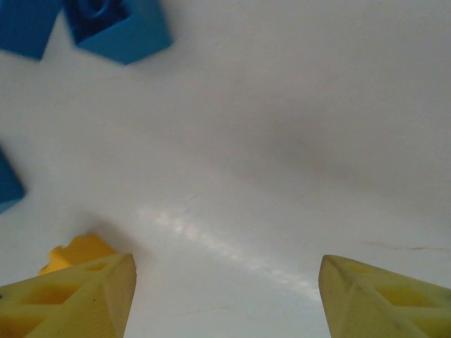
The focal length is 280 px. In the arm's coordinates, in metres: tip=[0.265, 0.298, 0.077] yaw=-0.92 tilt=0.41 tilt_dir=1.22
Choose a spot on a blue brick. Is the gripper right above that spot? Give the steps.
Blue brick: pixel (27, 20)
Spot straight below the gripper: (253, 215)
Offset right in the picture: about -0.126 m
Offset up in the picture: about 0.107 m
Picture right, in the arm's axes = (cos(yaw), sin(yaw)) = (cos(-0.92), sin(-0.92)) = (0.606, -0.796)
Picture up, in the arm's axes = (-sin(yaw), cos(yaw)) = (0.796, 0.606)
Move = offset right * picture right + offset up * picture up = -0.126 * (0.606, -0.796) + 0.107 * (0.796, 0.606) = (0.009, 0.165) m
Goal = tip + move = (0.265, 0.298) + (0.009, 0.165) = (0.274, 0.463) m
Distance to move = sqrt(0.009^2 + 0.165^2) = 0.165 m
Lined up (within 0.02 m)? 0.165 >= 0.02, so no
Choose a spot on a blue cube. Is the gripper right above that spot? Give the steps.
Blue cube: pixel (124, 31)
Spot straight below the gripper: (253, 215)
Offset right in the picture: about -0.052 m
Offset up in the picture: about 0.089 m
Picture right, in the arm's axes = (cos(yaw), sin(yaw)) = (cos(-0.92), sin(-0.92)) = (0.606, -0.796)
Picture up, in the arm's axes = (-sin(yaw), cos(yaw)) = (0.796, 0.606)
Move = offset right * picture right + offset up * picture up = -0.052 * (0.606, -0.796) + 0.089 * (0.796, 0.606) = (0.039, 0.095) m
Goal = tip + move = (0.265, 0.298) + (0.039, 0.095) = (0.304, 0.393) m
Distance to move = sqrt(0.039^2 + 0.095^2) = 0.103 m
Lined up (within 0.02 m)? 0.103 >= 0.02, so no
